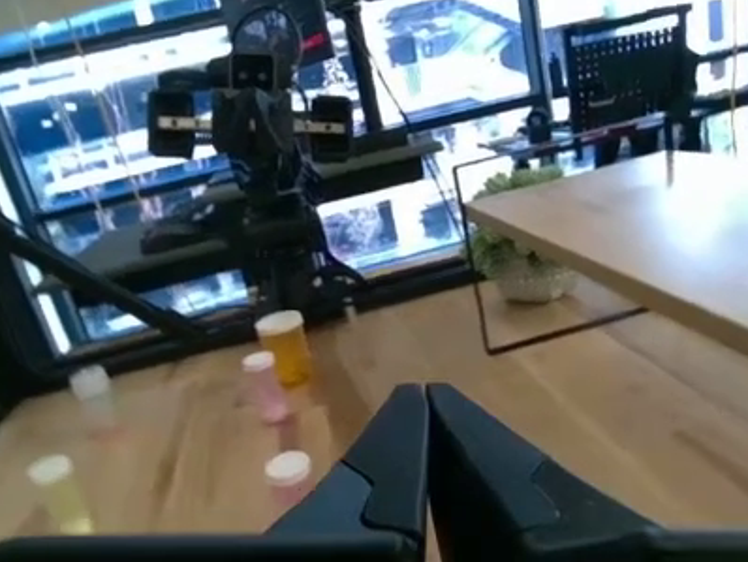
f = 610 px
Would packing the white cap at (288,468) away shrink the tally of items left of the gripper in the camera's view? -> yes
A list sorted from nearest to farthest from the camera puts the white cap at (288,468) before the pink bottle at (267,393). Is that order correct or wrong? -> correct
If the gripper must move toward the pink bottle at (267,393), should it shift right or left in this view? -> left
